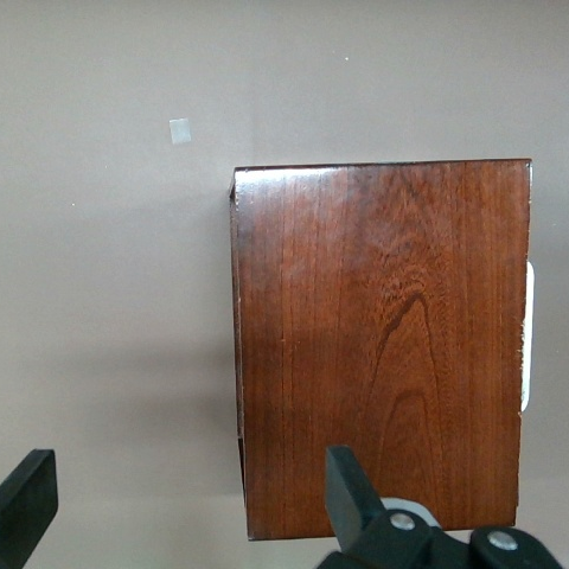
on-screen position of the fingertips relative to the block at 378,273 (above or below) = below
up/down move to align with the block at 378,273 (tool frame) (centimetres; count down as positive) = -6
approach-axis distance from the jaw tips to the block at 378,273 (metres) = 0.24
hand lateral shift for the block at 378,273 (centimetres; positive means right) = 15
